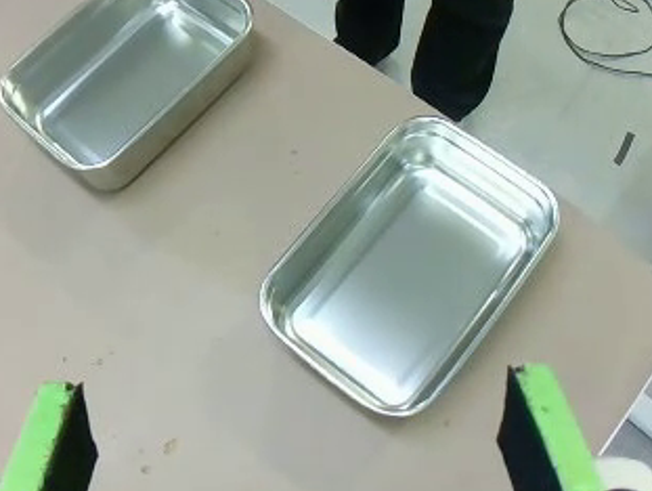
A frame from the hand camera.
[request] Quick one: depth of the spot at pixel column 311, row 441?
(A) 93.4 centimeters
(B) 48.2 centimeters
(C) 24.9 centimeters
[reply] (B) 48.2 centimeters
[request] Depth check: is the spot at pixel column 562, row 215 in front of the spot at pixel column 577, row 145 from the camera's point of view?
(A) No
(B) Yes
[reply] (B) Yes
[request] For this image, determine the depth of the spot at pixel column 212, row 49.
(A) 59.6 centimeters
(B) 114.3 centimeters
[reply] (A) 59.6 centimeters
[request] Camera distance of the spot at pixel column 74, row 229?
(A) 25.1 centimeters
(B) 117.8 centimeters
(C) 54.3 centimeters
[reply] (C) 54.3 centimeters
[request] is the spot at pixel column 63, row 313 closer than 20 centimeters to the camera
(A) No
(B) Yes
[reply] (A) No
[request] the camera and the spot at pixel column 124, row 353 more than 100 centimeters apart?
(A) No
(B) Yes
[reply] (A) No
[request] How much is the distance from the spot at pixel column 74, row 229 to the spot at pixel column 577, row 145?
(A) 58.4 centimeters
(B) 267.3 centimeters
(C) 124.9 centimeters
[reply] (C) 124.9 centimeters
